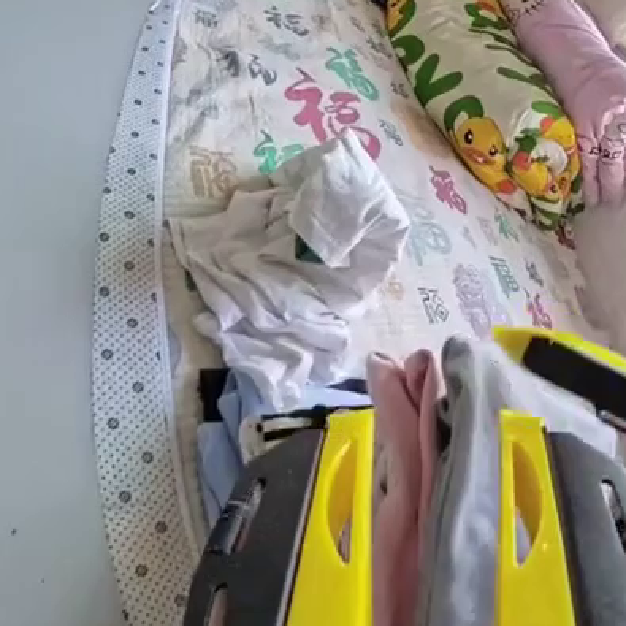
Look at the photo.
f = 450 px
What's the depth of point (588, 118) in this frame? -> 1.015 meters.
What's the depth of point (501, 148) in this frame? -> 1.064 meters.
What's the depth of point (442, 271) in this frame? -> 0.839 meters.
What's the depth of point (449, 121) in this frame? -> 1.111 meters.
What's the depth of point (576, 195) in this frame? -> 1.347 meters.
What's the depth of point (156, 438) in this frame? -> 0.408 meters.
